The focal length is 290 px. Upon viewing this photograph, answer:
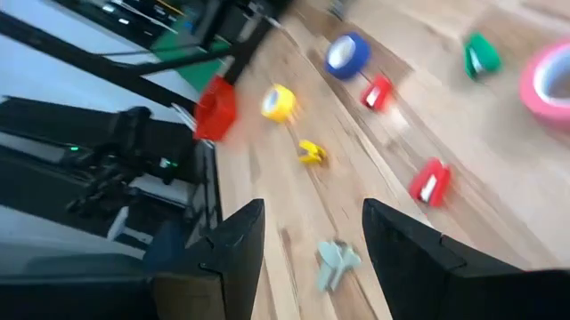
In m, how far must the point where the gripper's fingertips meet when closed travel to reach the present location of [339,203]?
0.244

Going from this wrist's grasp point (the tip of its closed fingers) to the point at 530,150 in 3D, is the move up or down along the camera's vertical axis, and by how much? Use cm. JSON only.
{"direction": "up", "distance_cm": 2.6}

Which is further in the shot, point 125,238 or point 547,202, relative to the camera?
point 125,238

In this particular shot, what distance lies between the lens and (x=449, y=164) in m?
0.262

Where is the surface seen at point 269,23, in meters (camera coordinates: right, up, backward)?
(-0.048, 0.324, -0.679)

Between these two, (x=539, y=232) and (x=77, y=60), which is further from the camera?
(x=77, y=60)

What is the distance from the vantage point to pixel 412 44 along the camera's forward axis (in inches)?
13.22

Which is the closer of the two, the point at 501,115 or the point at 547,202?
the point at 547,202

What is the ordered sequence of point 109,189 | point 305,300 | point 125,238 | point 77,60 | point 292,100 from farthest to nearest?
point 125,238 > point 109,189 > point 77,60 > point 292,100 > point 305,300

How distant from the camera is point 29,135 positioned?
6.471ft

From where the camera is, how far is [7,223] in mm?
1772

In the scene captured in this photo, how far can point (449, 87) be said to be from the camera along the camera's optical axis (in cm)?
28.5

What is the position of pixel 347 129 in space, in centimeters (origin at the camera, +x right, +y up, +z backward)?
(7.5, 4.0, -37.4)

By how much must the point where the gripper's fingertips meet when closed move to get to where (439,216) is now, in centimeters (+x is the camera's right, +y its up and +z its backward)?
(12.2, -3.1, -14.6)

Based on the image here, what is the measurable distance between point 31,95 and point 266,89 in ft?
9.679

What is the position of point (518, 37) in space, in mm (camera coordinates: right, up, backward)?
(201, 108, -251)

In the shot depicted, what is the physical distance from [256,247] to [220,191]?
0.527m

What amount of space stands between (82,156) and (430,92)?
2.763 feet

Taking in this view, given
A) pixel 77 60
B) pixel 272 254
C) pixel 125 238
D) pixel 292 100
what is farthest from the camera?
pixel 125 238

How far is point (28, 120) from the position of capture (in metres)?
2.091

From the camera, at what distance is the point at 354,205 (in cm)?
32.8

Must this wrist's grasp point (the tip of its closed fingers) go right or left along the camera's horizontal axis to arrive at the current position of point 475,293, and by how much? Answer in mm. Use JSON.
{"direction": "right", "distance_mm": 23}

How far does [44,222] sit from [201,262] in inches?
95.30

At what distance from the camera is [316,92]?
0.449 m

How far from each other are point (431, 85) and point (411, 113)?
0.111ft

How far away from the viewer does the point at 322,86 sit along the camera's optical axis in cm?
44.1

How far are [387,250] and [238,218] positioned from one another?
0.045 metres
